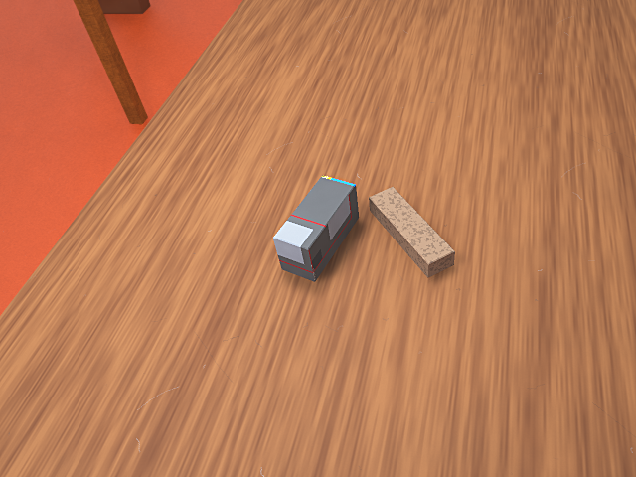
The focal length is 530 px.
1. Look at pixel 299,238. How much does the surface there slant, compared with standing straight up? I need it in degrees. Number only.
90
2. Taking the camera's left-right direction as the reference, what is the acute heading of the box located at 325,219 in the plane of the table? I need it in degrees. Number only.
60
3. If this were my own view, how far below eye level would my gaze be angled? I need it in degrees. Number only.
47
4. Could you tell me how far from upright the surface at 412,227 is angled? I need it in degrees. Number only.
90
